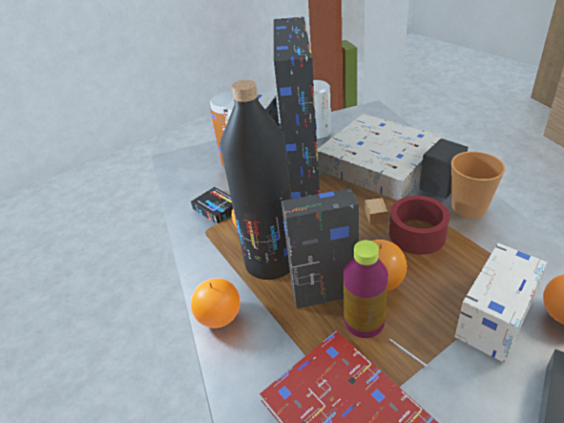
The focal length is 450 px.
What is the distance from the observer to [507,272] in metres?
0.583

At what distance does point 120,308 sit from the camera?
1.949 m

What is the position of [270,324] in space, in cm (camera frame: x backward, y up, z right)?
(-65.7, -16.2, -1.5)

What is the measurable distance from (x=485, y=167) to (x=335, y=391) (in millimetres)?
480

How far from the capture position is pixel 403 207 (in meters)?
0.766

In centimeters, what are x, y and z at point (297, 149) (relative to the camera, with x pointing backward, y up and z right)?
(-74.0, 10.3, 2.6)

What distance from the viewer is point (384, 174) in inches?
32.38

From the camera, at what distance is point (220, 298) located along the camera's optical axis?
62.7 centimetres

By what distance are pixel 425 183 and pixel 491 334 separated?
0.355 metres

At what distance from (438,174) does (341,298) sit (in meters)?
0.313

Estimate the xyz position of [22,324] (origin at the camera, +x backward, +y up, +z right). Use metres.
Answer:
(-1.943, -0.459, -1.060)

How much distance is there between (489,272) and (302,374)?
0.280m

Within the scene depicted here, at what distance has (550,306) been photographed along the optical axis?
58.7cm

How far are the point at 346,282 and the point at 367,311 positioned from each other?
51mm

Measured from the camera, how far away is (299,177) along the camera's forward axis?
0.777m

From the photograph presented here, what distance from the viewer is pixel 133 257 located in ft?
7.158

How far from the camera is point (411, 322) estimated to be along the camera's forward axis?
2.070ft

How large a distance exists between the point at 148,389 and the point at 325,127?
1.183 meters
